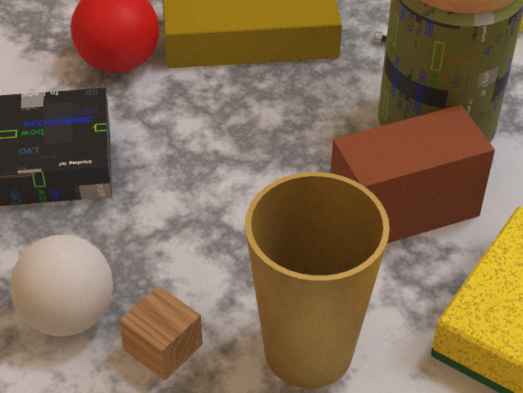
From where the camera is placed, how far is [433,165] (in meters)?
0.631

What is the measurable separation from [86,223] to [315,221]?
0.172 meters

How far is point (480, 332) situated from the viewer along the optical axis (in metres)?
0.582

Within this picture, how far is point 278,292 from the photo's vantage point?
529 millimetres

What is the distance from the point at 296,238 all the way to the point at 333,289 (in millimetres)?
71

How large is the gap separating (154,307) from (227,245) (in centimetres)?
8.4

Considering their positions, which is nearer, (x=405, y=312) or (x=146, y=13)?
(x=405, y=312)

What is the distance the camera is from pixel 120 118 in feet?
2.437

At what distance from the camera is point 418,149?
0.640 m

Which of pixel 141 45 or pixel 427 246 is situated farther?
pixel 141 45

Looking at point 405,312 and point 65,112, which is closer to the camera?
point 405,312

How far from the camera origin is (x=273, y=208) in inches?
22.01

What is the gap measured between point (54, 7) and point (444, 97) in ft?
1.063

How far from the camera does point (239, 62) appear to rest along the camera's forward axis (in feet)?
2.560

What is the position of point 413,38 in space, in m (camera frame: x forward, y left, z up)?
(0.650, -0.092, 0.095)

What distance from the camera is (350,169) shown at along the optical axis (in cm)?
63.1

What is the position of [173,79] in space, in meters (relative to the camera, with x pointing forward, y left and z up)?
(0.770, 0.063, 0.083)
